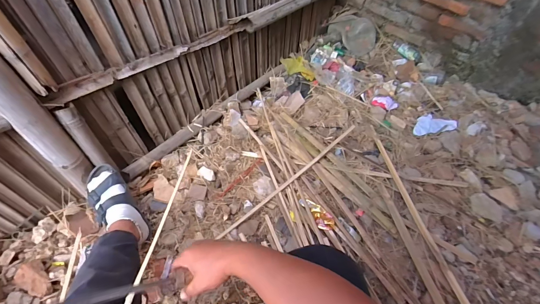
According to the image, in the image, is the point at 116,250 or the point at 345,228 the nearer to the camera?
the point at 116,250

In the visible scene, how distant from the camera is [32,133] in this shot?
65.1 cm

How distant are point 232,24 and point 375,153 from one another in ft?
2.321

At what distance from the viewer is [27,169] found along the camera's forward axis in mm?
760

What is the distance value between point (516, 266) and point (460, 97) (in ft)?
2.531

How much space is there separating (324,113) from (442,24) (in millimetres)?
731

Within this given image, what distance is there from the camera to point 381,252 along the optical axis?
2.804 ft

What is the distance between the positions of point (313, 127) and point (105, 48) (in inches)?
30.52

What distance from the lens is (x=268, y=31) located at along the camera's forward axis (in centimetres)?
119.8

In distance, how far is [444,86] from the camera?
1.289 meters

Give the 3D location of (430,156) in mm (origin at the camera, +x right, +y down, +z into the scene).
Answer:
(621, 16, 1074)

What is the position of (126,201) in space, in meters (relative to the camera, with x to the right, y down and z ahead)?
(-0.418, 0.144, 0.805)

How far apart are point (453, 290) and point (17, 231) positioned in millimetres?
1262

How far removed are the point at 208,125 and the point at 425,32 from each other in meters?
1.167

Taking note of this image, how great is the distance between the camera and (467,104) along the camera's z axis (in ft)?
4.282

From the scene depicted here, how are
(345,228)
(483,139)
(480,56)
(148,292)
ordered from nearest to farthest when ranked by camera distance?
(148,292) → (345,228) → (483,139) → (480,56)

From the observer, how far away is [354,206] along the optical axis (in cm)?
94.8

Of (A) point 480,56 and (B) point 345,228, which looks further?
(A) point 480,56

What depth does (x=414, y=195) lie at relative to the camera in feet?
3.120

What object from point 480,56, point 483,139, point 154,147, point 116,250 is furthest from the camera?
point 480,56

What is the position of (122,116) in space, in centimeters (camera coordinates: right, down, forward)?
(-45.4, -11.0, 85.0)

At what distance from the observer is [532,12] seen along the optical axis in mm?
1128

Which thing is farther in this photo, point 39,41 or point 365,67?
point 365,67
